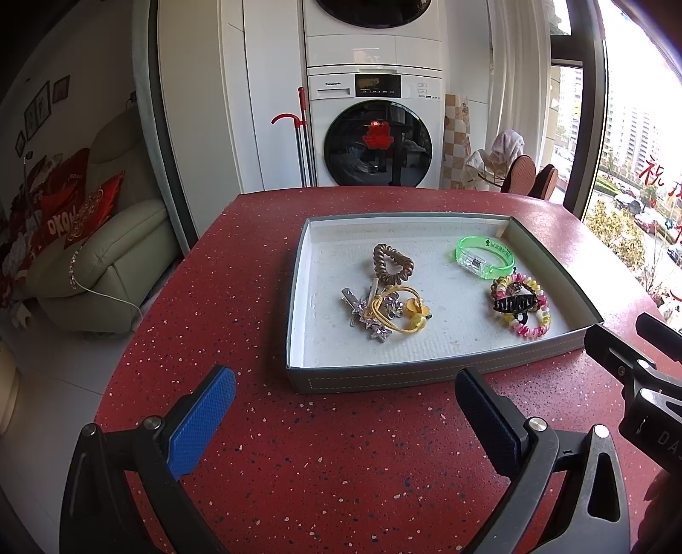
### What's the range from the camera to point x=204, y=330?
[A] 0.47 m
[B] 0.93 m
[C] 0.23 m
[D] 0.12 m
C

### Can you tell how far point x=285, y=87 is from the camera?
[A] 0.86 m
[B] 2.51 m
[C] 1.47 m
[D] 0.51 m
A

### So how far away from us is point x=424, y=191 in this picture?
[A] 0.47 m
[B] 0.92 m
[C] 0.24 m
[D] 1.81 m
A

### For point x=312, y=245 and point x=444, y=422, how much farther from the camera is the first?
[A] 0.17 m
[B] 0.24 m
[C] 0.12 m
A

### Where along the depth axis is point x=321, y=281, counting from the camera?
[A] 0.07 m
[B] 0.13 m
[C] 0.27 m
C

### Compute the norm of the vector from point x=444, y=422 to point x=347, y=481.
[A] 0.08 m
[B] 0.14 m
A

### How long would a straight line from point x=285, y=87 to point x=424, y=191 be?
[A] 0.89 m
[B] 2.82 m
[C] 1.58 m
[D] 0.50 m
A

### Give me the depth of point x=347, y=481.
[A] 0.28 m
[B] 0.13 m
B

